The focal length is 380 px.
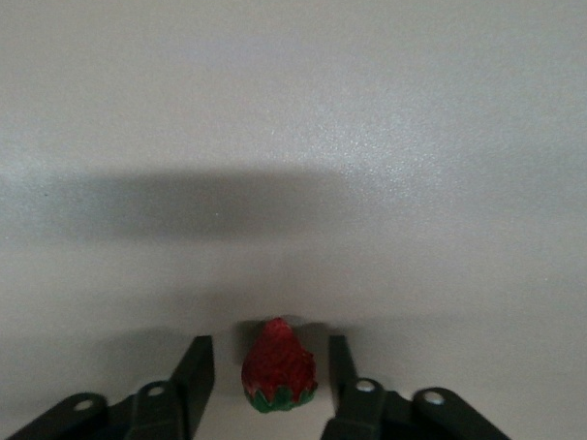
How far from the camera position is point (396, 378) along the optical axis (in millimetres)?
174

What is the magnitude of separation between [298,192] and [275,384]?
7.9 cm

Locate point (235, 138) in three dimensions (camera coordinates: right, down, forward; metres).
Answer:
(-0.025, -0.036, 0.163)

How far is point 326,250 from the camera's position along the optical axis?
0.547 ft

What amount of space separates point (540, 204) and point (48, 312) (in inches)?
8.92

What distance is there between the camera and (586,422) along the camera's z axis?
0.582ft

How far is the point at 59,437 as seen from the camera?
95mm

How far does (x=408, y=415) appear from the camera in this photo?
109 mm

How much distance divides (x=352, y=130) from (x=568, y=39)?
0.331 ft

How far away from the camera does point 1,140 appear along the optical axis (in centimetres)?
16.0

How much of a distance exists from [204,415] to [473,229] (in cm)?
15.2

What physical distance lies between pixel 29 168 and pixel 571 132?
0.787 ft

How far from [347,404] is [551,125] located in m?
0.148

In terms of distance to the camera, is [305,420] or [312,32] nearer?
[312,32]

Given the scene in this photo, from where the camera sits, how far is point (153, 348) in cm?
17.1

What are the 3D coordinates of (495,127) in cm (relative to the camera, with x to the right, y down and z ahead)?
(8.8, -4.0, 16.2)

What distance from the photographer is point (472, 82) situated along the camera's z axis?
0.523 ft

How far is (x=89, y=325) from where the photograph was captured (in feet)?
0.552

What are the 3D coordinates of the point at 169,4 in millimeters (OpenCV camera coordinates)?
(-52, -90, 156)
